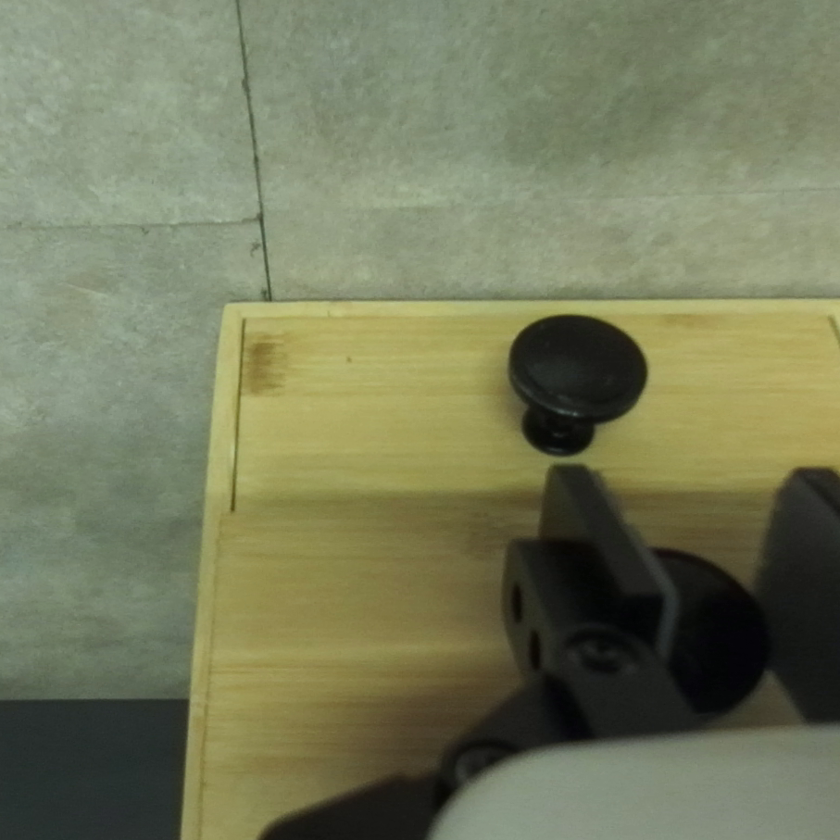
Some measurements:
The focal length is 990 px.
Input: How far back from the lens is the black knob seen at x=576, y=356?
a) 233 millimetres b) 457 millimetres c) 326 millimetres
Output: a
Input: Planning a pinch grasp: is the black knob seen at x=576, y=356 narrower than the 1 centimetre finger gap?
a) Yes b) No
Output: b
